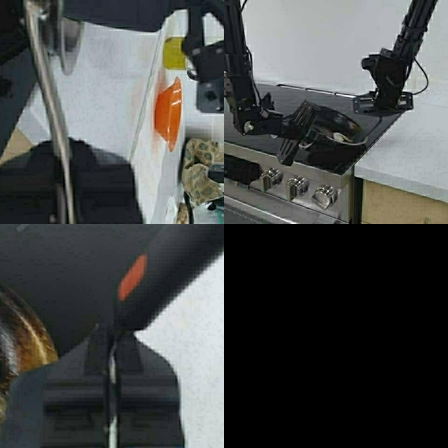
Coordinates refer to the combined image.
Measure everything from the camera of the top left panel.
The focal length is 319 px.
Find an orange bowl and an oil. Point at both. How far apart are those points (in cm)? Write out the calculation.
Orange bowl: at (168, 113), depth ≈ 75.3 cm
Oil: at (173, 53), depth ≈ 83.3 cm
Gap in the image plane ≈ 16.4 cm
Depth gap = 83.3 − 75.3 = 8.0 cm
Total distance = √(gap in the image plane² + depth gap²) = √(16.4² + 8.0²) = 18.2 cm
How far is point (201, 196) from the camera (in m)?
1.338
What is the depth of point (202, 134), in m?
1.436
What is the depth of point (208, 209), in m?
1.546
